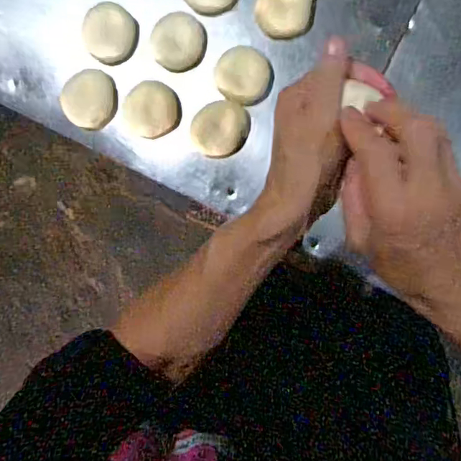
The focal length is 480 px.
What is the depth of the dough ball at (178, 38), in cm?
54.3
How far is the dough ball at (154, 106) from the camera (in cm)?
55.9
